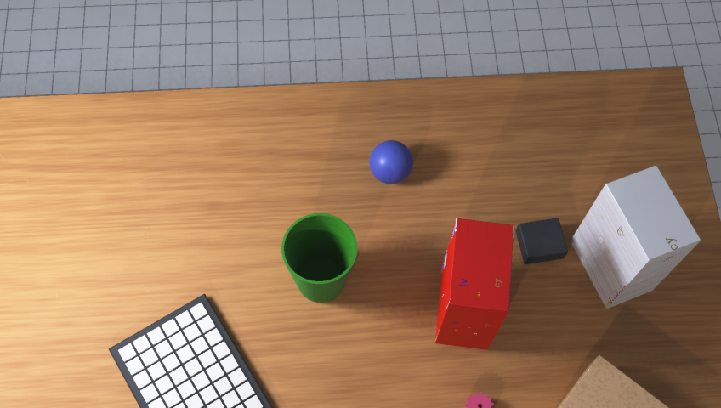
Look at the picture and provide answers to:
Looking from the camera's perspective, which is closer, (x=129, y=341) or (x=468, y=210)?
(x=129, y=341)

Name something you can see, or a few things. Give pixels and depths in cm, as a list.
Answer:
- block [541,240]: 112.7 cm
- box [633,236]: 97.8 cm

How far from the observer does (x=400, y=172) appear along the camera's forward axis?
1.142 m

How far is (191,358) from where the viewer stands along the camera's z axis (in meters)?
1.069

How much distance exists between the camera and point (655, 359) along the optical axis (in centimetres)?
109.4

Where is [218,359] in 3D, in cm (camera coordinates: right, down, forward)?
(-16.7, 18.5, 106.9)

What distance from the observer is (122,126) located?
121.1 centimetres

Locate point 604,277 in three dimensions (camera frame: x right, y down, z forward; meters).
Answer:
(0.294, 0.089, 1.092)

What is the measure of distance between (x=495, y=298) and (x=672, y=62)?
52.09 inches

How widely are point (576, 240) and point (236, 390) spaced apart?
457mm

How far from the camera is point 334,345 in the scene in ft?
3.587

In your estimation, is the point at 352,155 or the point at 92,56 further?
the point at 92,56

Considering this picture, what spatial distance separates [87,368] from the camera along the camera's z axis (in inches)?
42.36

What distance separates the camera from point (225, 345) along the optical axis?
107.3 cm

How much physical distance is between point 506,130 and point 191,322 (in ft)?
1.595

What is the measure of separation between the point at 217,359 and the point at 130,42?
119.6 cm

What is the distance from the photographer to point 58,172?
1.181 metres

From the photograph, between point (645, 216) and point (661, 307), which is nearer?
point (645, 216)
